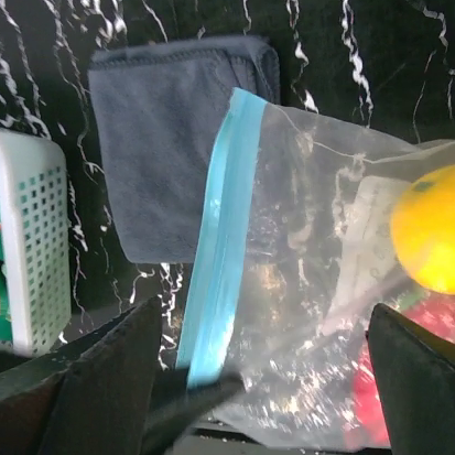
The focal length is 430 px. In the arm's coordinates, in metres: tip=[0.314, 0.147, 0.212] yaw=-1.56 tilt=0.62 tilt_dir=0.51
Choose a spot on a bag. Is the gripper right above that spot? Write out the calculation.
Bag: pixel (451, 257)
Going straight down, the gripper lands at: (349, 200)
Gap right in the picture ≈ 0.070 m
Gap up in the picture ≈ -0.014 m
Picture right, in the arm's axes = (cos(yaw), sin(yaw)) = (cos(-1.56), sin(-1.56)) = (0.011, -1.000)
Picture up, in the arm's axes = (-sin(yaw), cos(yaw)) = (1.000, 0.011)
Move = gap right · picture right + gap up · picture up = 0.070 · (0.011, -1.000) + (-0.014) · (1.000, 0.011) = (-0.013, -0.070) m
Goal = tip + move = (0.314, 0.147) + (-0.013, -0.070) = (0.301, 0.077) m
Length of the move = √((-0.013)² + (-0.070)²) = 0.071 m
Lined up (within 0.02 m)? 0.071 ≥ 0.02, so no
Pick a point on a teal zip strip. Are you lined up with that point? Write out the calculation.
Teal zip strip: pixel (218, 269)
Going straight down, the gripper lands at: (349, 200)
Gap right in the picture ≈ -0.031 m
Gap up in the picture ≈ 0.000 m
Picture right, in the arm's axes = (cos(yaw), sin(yaw)) = (cos(-1.56), sin(-1.56)) = (0.011, -1.000)
Picture up, in the arm's axes = (-sin(yaw), cos(yaw)) = (1.000, 0.011)
Move = gap right · picture right + gap up · picture up = -0.031 · (0.011, -1.000) + 0.000 · (1.000, 0.011) = (0.000, 0.031) m
Goal = tip + move = (0.314, 0.147) + (0.000, 0.031) = (0.314, 0.178) m
Length of the move = √(0.000² + 0.031²) = 0.031 m
Lined up (within 0.02 m)? 0.031 ≥ 0.02, so no
